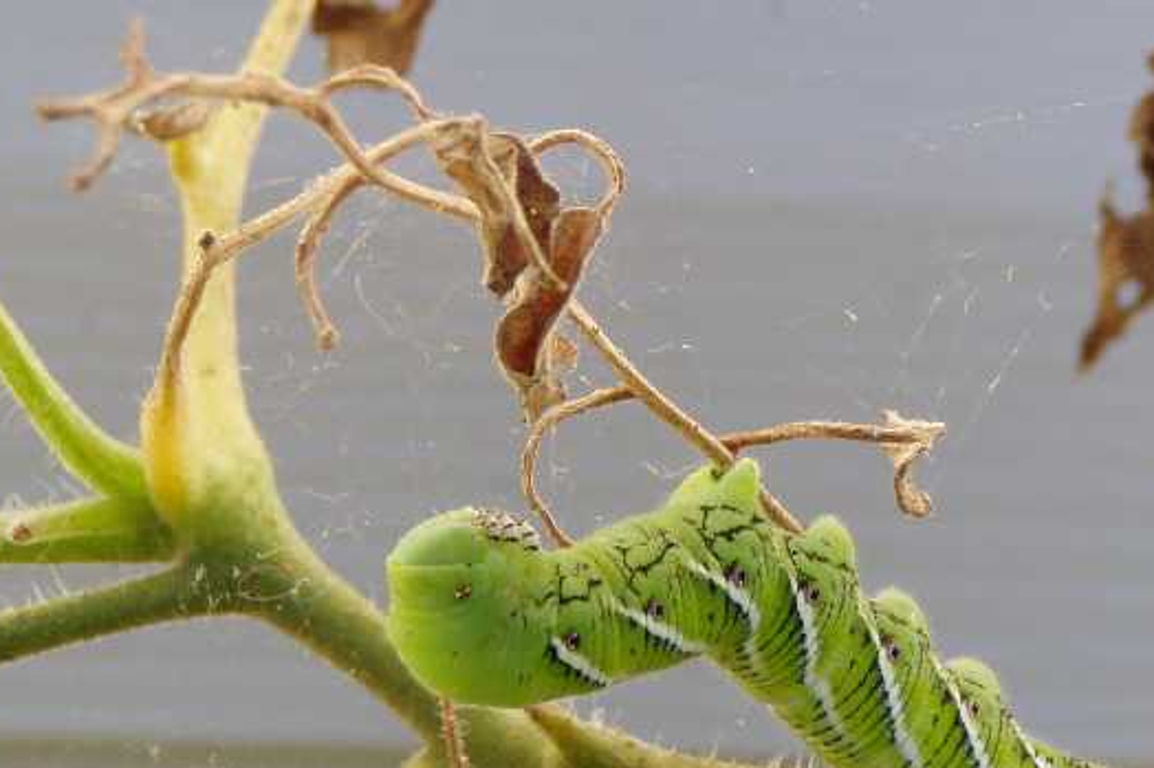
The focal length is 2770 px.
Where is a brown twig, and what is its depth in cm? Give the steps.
Pixel: (368, 170)
Endpoints: (45, 104), (923, 494)
Span in pixels = sqrt((923 - 45)^2 + (494 - 104)^2) = 961 px
Real span ≈ 7.4 cm
Distance from the camera = focal length * real span / span in pixels = 2770 * 7.4 / 961 = 21.3 cm
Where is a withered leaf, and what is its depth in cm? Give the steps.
Pixel: (514, 254)
Endpoints: (496, 133), (556, 401)
Span in pixels = sqrt((556 - 496)^2 + (401 - 133)^2) = 275 px
Real span ≈ 2.1 cm
Distance from the camera = focal length * real span / span in pixels = 2770 * 2.1 / 275 = 21.2 cm
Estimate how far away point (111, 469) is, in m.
0.25
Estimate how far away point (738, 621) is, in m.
0.23
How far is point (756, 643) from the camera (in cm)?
23.1
